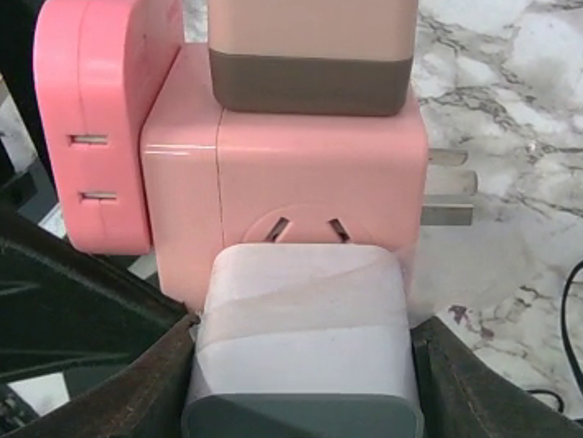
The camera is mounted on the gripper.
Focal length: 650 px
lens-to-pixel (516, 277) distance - 29.7 cm.
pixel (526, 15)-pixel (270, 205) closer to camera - Pixel (270, 205).
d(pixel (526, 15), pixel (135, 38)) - 24.0 cm.
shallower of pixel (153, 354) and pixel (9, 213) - Pixel (153, 354).
